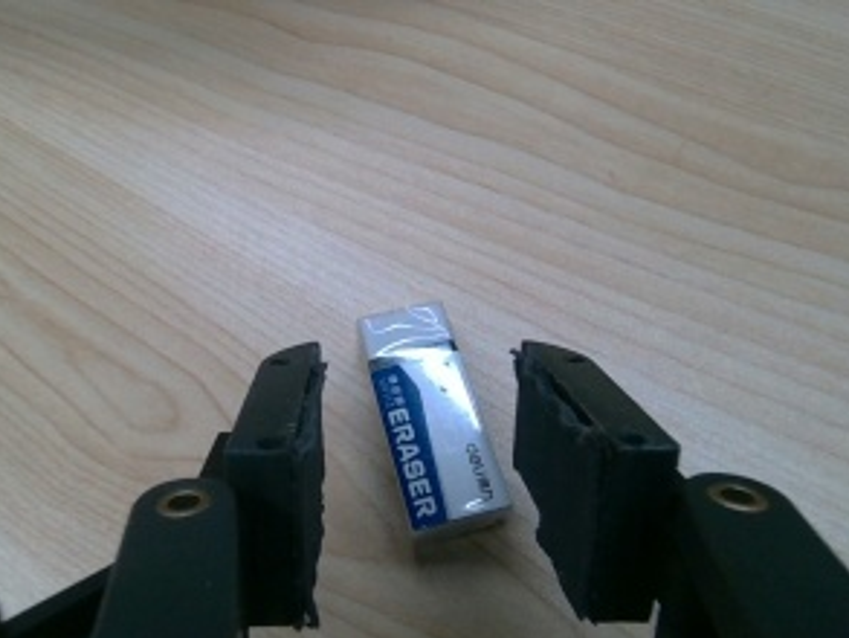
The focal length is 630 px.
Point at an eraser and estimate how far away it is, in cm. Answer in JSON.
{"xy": [450, 482], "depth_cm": 10.8}
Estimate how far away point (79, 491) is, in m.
0.121
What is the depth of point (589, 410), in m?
0.076
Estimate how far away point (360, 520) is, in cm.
11.7
